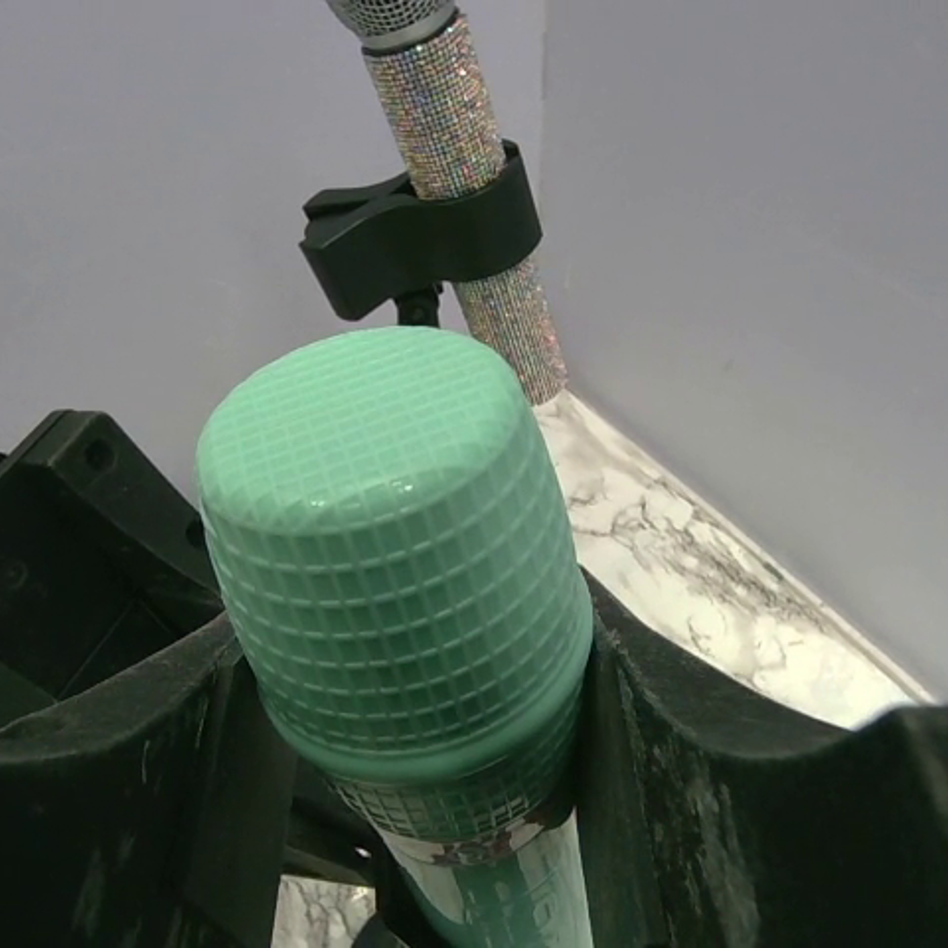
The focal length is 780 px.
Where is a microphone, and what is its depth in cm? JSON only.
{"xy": [407, 597], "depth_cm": 7.8}
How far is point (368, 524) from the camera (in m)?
0.074
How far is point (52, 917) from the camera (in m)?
0.037
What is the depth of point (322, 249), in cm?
32.2
